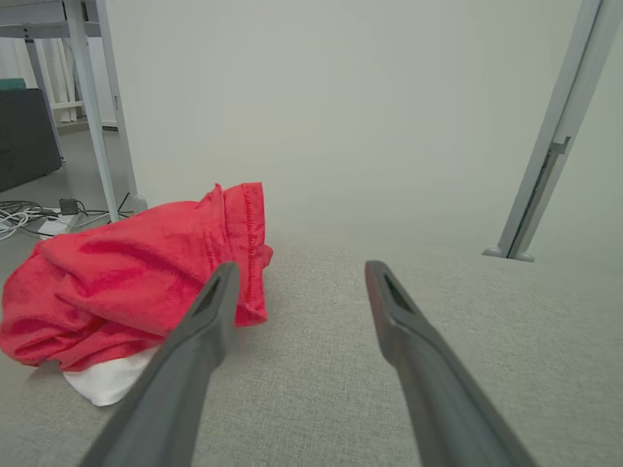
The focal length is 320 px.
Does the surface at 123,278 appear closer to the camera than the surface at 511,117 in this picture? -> Yes
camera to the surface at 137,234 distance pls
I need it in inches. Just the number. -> 9.1
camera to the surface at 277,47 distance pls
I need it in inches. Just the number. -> 26.6
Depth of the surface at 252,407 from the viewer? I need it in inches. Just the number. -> 8.4
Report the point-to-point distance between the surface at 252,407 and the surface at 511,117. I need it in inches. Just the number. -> 28.1
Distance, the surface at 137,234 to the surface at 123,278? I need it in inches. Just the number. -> 1.3
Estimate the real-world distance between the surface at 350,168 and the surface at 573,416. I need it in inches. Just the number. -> 24.3
